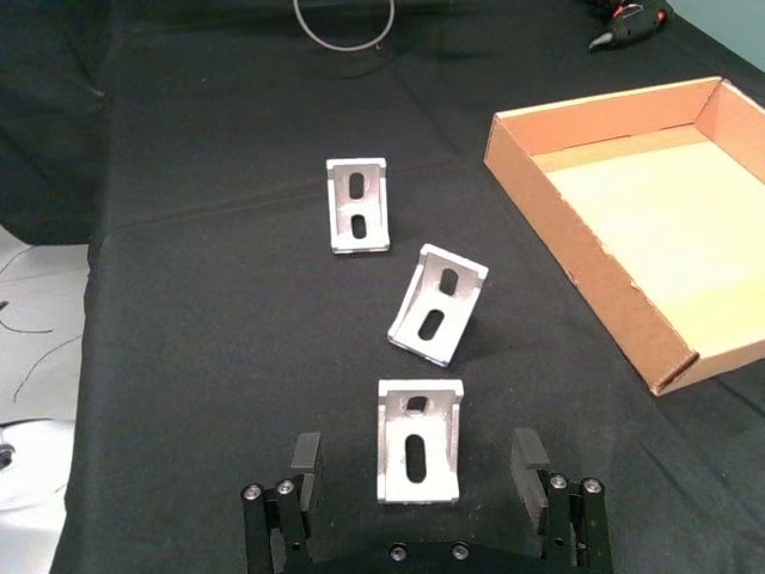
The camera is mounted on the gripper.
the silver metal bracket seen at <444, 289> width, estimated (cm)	3.5
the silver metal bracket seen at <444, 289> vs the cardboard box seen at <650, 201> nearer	silver metal bracket
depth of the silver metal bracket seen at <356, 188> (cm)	30.8
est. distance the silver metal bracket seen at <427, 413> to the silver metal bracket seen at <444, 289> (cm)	7.8
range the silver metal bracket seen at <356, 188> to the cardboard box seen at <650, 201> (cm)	20.8
